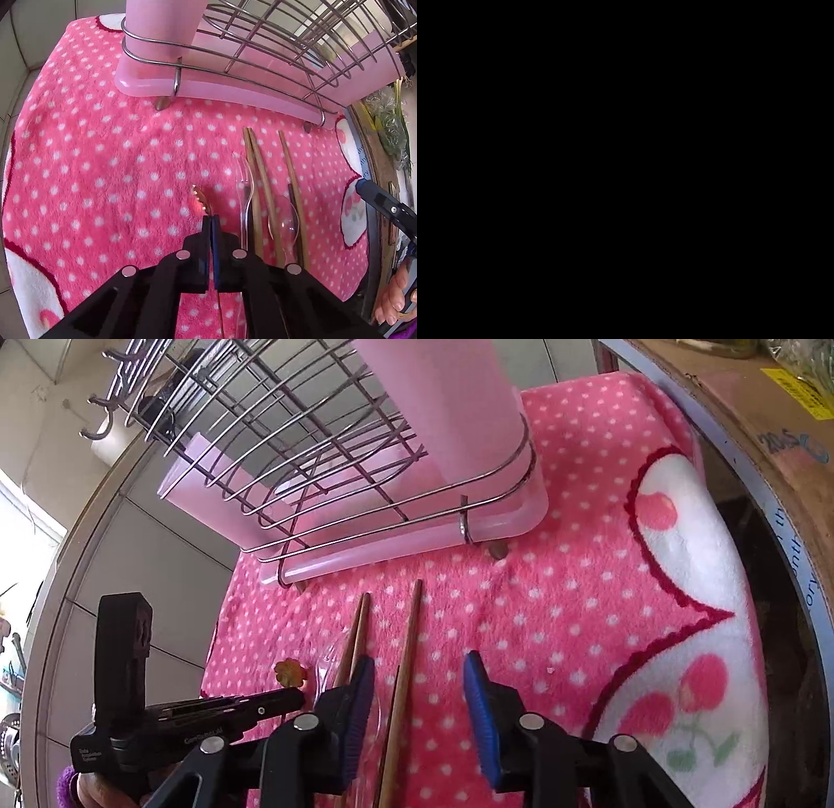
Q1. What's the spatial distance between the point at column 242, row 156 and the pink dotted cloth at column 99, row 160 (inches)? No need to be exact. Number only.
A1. 5

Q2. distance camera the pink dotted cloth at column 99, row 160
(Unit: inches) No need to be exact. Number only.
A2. 4

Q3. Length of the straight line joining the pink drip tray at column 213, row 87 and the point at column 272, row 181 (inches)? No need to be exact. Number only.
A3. 4

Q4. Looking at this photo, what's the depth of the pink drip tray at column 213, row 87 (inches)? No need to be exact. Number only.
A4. 5

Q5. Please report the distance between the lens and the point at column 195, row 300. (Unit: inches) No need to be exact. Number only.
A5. 4

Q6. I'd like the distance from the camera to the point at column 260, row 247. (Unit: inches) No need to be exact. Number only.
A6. 5

